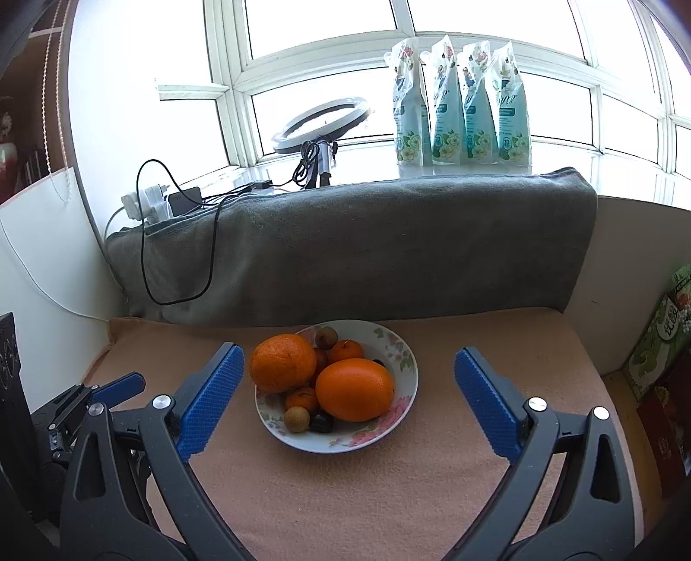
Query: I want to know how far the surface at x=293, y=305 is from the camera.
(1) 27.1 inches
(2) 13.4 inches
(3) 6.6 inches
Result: 2
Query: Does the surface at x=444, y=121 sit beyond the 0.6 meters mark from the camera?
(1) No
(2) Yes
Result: 1
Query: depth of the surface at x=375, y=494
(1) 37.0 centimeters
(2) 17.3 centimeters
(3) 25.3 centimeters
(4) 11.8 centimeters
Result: 2
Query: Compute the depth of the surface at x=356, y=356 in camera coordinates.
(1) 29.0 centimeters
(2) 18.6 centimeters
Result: 1
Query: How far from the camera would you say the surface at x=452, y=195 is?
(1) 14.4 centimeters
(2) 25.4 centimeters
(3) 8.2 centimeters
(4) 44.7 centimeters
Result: 2
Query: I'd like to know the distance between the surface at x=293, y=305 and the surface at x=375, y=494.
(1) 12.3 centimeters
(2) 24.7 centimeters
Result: 2
